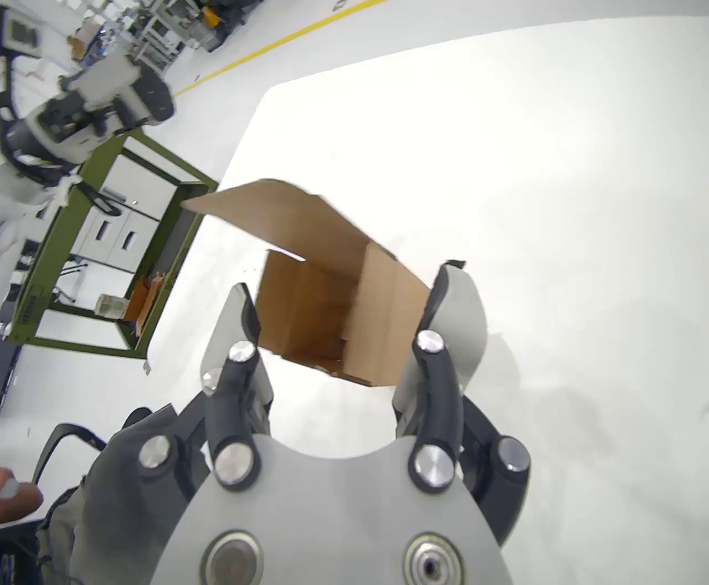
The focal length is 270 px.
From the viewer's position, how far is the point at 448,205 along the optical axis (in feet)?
0.820

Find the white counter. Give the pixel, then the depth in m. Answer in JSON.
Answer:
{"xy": [554, 166], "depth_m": 0.207}

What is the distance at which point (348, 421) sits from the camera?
244 mm

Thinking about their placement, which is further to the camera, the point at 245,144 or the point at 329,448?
the point at 245,144

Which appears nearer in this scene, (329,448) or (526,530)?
(526,530)

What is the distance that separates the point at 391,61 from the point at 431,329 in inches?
16.79

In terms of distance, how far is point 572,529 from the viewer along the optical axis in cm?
14.0

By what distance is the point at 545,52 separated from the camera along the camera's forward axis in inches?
9.37

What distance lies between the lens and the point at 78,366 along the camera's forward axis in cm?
225.1

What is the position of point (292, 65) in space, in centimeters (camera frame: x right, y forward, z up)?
(-40.5, 183.2, 156.8)

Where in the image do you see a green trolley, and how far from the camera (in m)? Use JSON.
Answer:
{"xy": [62, 230], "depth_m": 0.612}

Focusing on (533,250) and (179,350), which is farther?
(179,350)

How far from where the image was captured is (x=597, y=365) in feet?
0.520

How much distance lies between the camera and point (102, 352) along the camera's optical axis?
2.495 ft

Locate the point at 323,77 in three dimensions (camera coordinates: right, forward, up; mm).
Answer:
(-43, 433, 348)

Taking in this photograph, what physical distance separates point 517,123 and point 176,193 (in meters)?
1.166

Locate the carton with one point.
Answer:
[332, 288]

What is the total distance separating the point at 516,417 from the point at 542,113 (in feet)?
0.855

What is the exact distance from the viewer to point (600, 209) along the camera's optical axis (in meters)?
0.181

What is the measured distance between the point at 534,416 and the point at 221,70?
3.594 m
